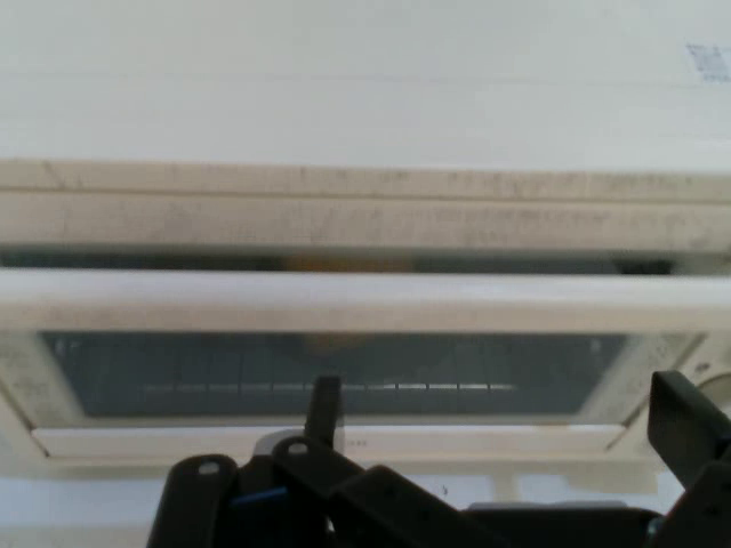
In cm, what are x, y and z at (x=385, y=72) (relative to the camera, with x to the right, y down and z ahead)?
(0.9, -9.3, 32.2)

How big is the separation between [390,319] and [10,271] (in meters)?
0.137

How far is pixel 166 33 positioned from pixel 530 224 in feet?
0.630

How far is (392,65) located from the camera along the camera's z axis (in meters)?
0.325

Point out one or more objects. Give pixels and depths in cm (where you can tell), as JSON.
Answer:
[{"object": "pale handle bar", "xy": [366, 299], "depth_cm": 24.9}, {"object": "glass door", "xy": [344, 378]}]

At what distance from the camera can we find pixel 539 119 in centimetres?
30.7

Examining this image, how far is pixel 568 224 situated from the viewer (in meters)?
0.309

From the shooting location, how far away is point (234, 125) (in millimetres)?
292

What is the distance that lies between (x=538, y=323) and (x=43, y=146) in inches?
8.07

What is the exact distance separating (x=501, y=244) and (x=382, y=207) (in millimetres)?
61

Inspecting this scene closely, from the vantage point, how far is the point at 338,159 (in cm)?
28.3

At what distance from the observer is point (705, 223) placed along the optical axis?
31.1 cm

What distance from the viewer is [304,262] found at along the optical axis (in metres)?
0.318

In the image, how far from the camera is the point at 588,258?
1.066 feet

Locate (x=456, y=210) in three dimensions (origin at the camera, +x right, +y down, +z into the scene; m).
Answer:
(0.039, -0.027, 0.300)
